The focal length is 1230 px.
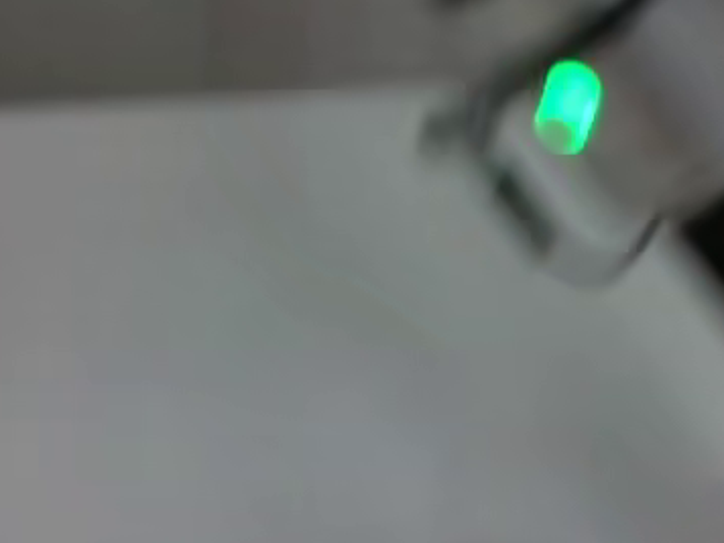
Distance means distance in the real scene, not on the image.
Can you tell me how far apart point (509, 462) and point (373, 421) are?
61mm

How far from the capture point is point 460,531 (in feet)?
1.60

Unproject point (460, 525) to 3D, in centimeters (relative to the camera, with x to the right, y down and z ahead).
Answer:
(3.9, 10.2, 49.0)

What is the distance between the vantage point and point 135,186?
0.65 metres

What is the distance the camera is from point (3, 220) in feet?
2.02

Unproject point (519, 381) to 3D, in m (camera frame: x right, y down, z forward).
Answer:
(0.072, 0.050, 0.557)

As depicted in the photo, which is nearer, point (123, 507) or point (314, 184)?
point (123, 507)

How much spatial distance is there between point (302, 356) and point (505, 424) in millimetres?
97

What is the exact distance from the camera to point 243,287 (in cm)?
59.2

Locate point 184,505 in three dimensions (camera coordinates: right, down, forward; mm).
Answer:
(-69, 91, 487)

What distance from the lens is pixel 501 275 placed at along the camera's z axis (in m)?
0.62

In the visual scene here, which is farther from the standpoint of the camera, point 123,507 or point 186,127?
point 186,127

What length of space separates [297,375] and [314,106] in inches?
9.15

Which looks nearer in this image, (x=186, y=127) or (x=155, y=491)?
(x=155, y=491)

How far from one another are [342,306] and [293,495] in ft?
0.39

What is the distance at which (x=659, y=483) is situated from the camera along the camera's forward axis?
518 millimetres

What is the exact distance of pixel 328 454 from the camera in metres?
0.51

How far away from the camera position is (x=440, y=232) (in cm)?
64.2

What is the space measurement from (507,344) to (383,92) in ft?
0.79

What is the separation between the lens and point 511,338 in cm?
58.0

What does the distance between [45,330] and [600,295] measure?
265mm
